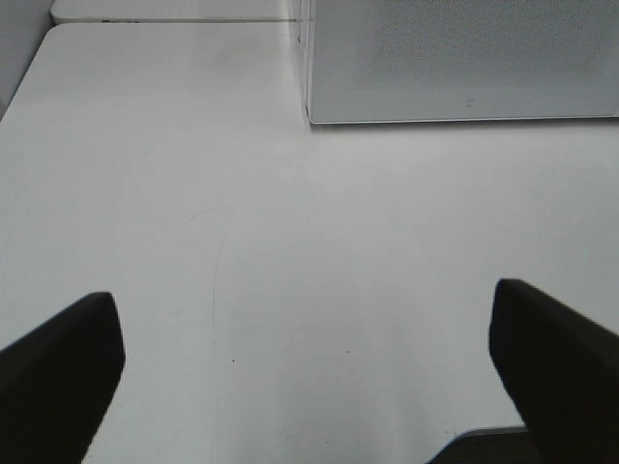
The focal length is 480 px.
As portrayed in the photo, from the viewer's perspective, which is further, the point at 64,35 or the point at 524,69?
the point at 64,35

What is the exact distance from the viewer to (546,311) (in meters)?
0.10

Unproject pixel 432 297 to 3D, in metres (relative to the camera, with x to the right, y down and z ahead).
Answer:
(0.106, 0.073, 0.405)

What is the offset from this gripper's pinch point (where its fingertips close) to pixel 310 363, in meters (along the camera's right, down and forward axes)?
(0.002, 0.086, 0.246)

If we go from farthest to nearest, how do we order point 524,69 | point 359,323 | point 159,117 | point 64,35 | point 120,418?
point 64,35 → point 159,117 → point 524,69 → point 359,323 → point 120,418

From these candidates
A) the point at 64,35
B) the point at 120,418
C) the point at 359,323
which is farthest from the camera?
the point at 64,35

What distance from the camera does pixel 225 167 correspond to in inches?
20.05

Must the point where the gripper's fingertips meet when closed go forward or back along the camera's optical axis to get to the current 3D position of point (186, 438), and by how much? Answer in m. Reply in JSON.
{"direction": "forward", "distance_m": 0.211}

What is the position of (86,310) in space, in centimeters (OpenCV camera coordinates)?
(-4.8, 2.2, 10.5)

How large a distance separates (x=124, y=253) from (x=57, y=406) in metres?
0.36

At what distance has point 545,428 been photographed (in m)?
0.10

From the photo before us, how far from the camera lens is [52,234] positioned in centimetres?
45.0

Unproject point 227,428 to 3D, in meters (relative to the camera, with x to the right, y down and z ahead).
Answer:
(-0.056, 0.152, 0.336)

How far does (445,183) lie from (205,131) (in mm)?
272

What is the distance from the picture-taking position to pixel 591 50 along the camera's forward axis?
0.48 meters

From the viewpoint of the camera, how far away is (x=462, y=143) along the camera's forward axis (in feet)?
1.75

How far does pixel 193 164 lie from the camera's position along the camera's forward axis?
20.15 inches

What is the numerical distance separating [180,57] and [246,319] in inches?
16.29

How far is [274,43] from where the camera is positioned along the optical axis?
0.68 meters

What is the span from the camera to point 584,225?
17.92 inches

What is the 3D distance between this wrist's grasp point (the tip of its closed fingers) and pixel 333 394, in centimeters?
25.3

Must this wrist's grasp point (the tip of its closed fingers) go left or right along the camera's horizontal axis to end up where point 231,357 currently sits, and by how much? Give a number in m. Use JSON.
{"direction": "left", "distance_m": 0.059}

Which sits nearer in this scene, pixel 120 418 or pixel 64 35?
pixel 120 418

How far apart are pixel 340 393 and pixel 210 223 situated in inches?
7.88

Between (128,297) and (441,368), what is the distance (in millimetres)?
260

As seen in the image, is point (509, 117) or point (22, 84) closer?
point (509, 117)

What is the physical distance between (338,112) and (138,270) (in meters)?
0.26
